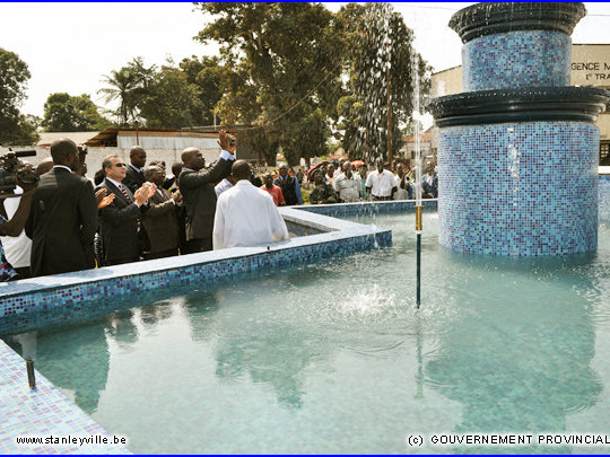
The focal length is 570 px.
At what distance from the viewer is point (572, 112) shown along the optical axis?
656 centimetres

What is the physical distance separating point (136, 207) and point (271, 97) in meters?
33.3

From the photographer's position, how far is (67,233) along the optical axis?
498 centimetres

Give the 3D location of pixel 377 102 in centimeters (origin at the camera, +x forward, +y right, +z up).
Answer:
(3571, 455, 789)

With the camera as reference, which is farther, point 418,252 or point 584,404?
point 418,252

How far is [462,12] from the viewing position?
7.13 metres

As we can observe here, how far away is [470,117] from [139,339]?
4.70 m

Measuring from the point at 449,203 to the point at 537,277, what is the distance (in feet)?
6.32

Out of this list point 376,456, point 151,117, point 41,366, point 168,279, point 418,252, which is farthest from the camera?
point 151,117

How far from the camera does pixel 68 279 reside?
4.77 metres

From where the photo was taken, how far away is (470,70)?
728cm

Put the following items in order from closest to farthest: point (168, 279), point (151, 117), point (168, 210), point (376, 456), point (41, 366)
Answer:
point (376, 456)
point (41, 366)
point (168, 279)
point (168, 210)
point (151, 117)

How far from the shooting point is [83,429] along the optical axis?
221cm

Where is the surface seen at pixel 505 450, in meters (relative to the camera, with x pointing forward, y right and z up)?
(2.47, 0.87, -0.96)

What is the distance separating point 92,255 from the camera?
210 inches

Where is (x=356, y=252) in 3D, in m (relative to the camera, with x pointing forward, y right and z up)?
(7.00, 0.63, -0.29)

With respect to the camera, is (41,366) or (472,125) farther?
(472,125)

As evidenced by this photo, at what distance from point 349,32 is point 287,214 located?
2980cm

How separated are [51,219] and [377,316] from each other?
2.80m

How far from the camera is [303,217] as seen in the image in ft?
29.8

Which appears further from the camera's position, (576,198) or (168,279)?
(576,198)

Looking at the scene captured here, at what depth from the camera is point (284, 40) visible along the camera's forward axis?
1414 inches

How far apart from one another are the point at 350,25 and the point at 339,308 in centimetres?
3489
